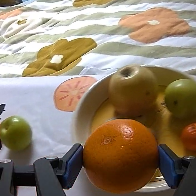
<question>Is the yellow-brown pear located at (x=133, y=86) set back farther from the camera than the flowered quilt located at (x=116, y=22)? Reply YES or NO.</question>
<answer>NO</answer>
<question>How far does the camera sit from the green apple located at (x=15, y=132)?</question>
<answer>28.4 cm</answer>
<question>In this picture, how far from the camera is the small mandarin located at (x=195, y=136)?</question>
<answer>22.9 cm</answer>
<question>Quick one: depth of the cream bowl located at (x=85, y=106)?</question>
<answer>30.6 cm</answer>
